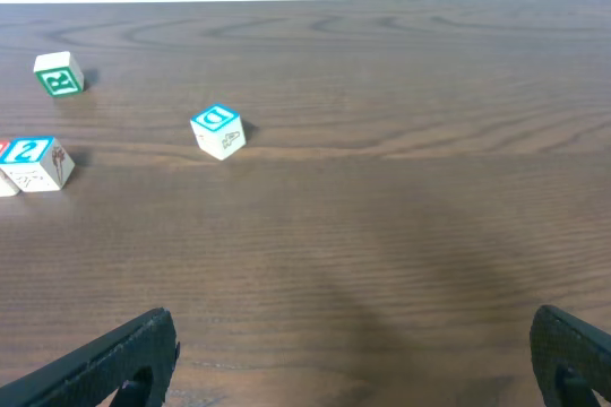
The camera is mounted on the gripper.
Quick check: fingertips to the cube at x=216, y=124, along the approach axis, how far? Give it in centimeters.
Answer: Approx. 22.2 cm.
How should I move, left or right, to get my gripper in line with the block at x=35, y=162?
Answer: Looks like left.
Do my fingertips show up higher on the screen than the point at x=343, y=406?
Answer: Yes.
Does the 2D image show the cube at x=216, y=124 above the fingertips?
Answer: Yes.
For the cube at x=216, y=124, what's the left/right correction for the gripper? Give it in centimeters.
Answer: Roughly 10.7 cm to the left.
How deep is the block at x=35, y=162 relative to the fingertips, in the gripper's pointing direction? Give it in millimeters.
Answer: It's 178 mm.
